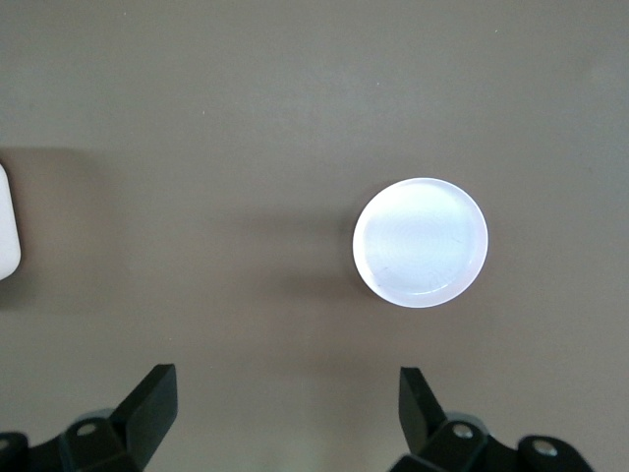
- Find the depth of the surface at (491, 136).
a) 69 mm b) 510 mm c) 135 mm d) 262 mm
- b
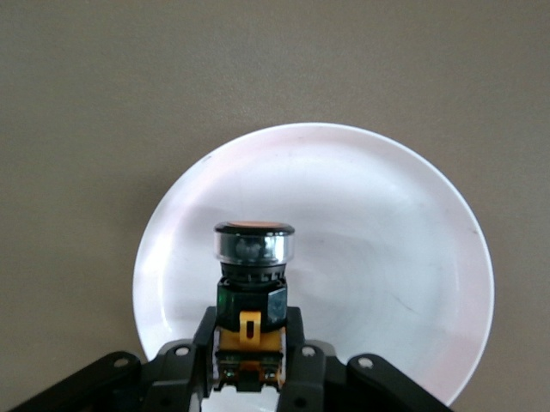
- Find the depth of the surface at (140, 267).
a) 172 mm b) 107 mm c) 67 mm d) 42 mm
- a
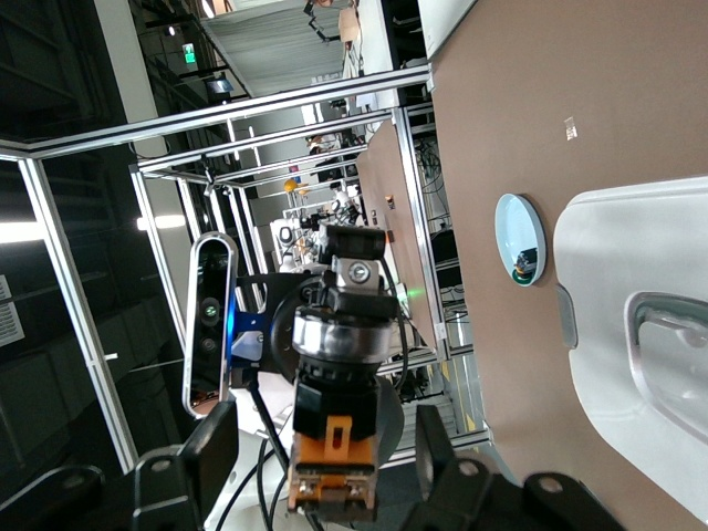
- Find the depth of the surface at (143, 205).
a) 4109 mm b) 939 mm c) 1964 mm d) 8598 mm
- c
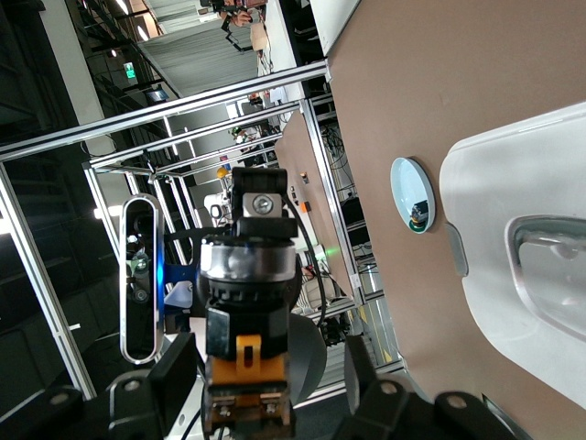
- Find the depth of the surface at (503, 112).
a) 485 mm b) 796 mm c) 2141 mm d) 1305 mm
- a
